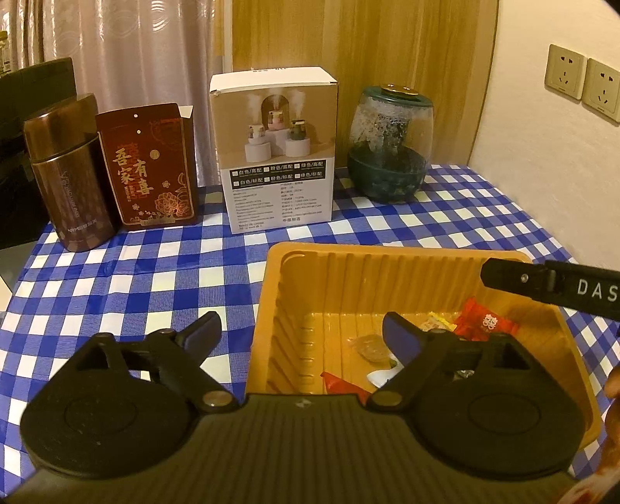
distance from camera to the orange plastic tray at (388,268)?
24.9 centimeters
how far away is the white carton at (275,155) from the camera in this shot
30.6 centimeters
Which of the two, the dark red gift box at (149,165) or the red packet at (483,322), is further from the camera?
the dark red gift box
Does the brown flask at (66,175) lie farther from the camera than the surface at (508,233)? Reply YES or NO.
NO
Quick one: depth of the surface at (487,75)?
43.3 centimeters
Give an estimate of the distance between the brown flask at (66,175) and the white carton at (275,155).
25.9 centimeters
